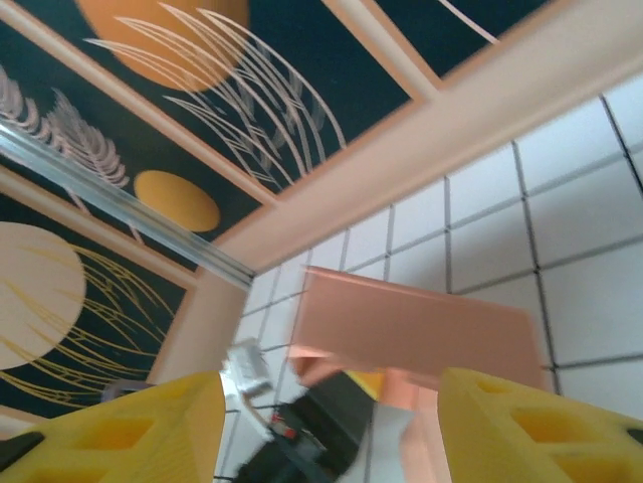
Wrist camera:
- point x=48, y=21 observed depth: 21.2 inches.
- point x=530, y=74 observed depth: 18.5 inches.
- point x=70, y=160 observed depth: 30.0 inches.
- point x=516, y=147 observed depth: 19.6 inches.
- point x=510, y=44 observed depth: 17.7 inches.
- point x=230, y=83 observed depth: 22.1 inches.
